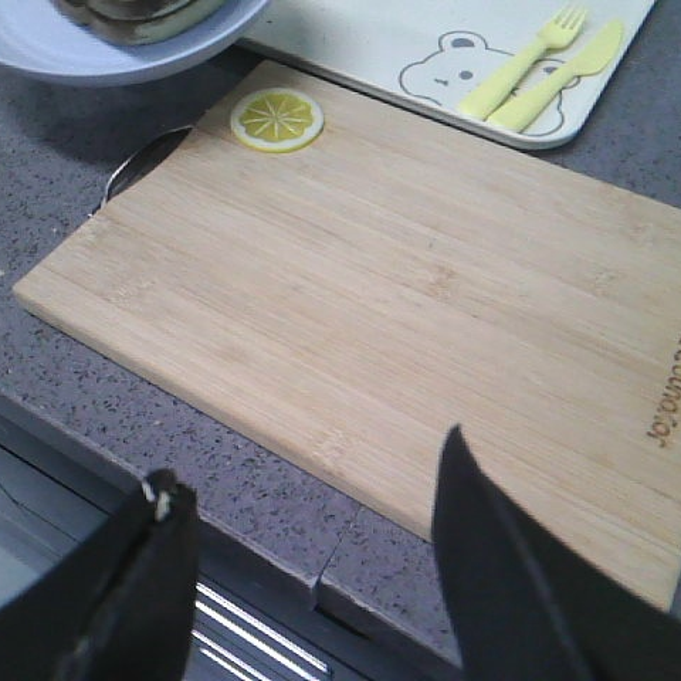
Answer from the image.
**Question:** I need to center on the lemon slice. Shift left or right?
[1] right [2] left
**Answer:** [2]

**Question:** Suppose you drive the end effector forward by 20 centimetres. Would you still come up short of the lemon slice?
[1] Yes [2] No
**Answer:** [1]

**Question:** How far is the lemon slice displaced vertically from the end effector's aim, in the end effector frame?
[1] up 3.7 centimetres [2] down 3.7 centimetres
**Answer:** [1]

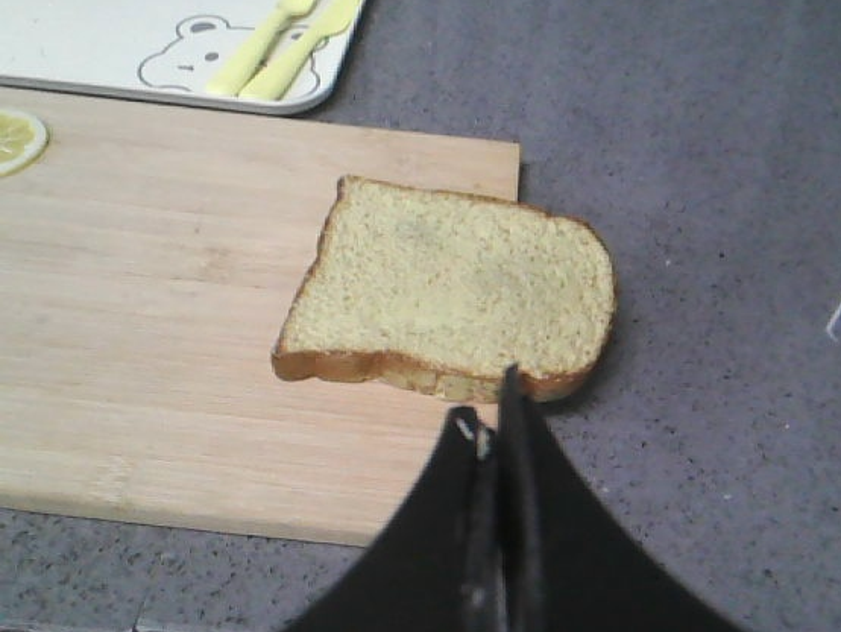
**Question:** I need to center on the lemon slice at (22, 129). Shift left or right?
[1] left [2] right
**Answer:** [1]

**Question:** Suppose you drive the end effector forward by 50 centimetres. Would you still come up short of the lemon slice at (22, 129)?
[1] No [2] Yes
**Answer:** [1]

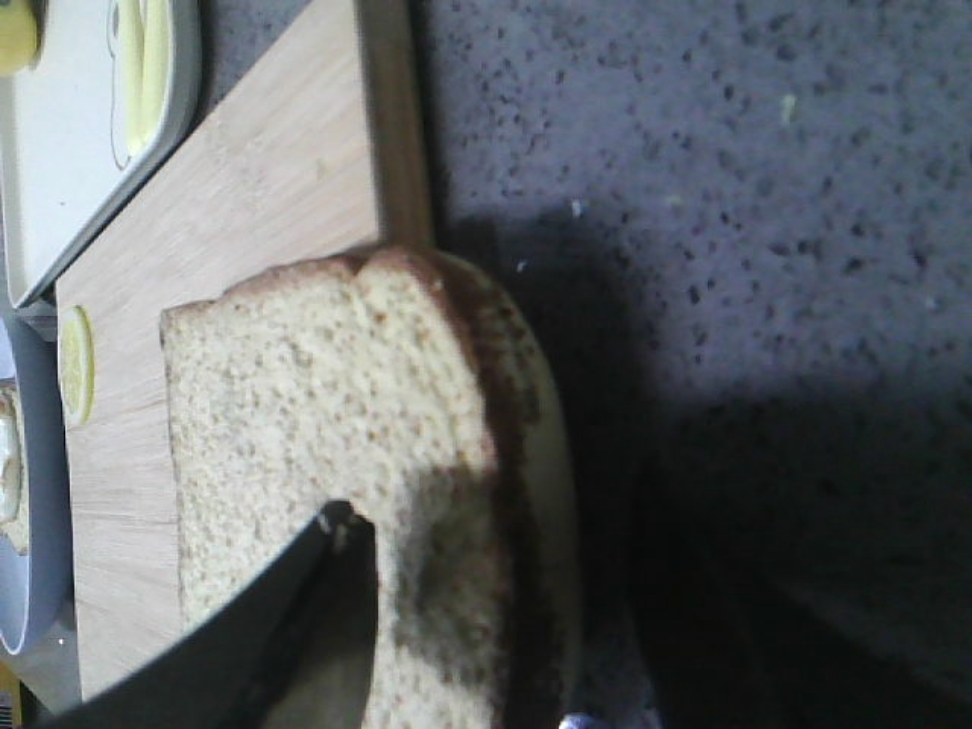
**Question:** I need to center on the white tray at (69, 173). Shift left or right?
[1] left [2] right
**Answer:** [1]

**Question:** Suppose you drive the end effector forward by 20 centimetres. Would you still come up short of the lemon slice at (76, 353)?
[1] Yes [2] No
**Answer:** [1]

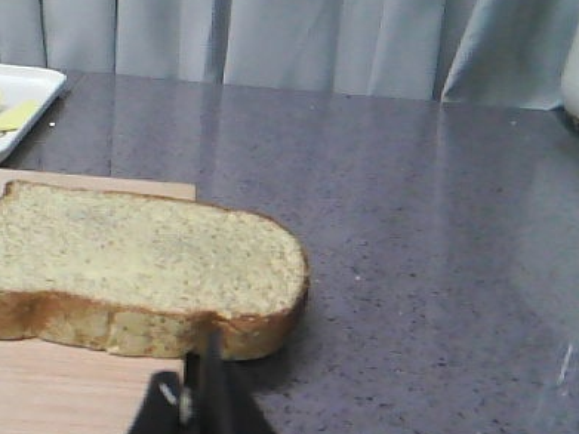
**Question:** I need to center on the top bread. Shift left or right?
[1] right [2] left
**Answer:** [2]

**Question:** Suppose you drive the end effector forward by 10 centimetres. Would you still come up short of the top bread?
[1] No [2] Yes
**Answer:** [2]

